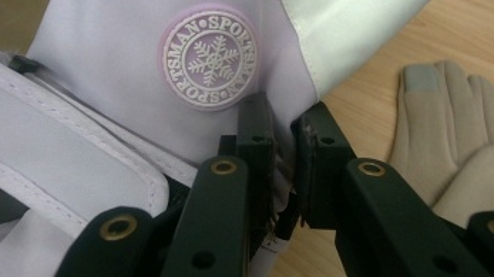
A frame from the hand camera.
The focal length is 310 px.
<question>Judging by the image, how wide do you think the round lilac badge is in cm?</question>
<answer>2.8</answer>
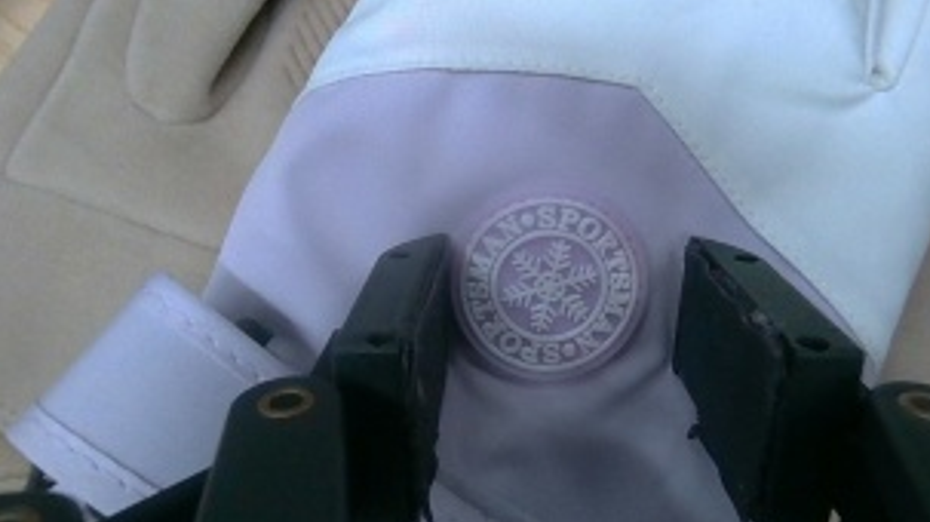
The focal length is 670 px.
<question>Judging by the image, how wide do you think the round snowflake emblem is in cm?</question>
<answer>2.6</answer>
